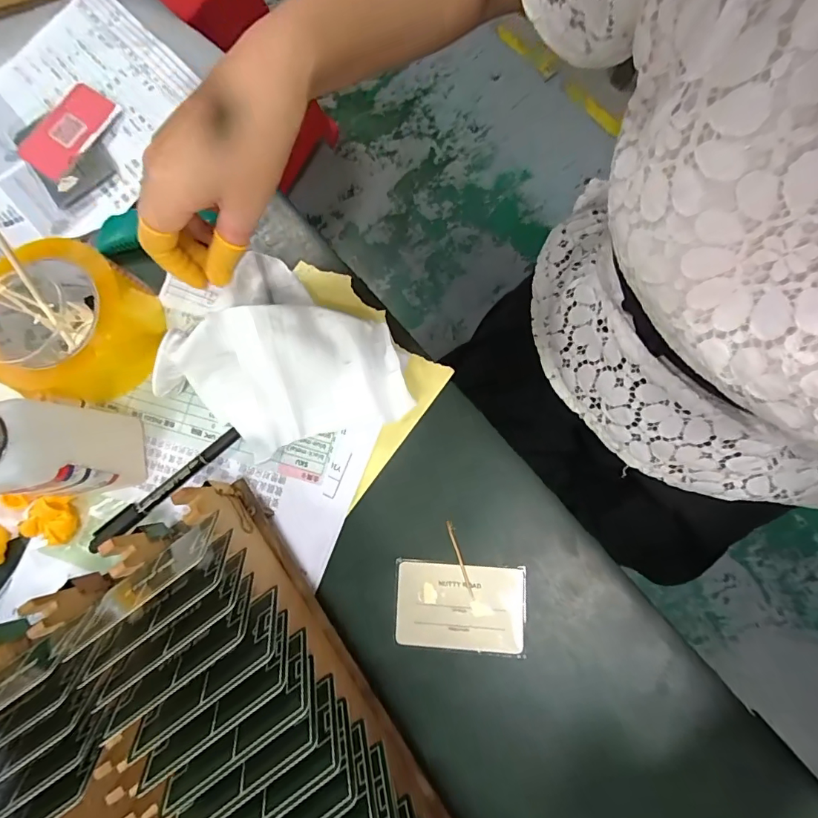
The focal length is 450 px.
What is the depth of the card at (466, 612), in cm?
30.6
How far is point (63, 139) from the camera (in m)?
0.390
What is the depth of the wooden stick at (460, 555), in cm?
31.1
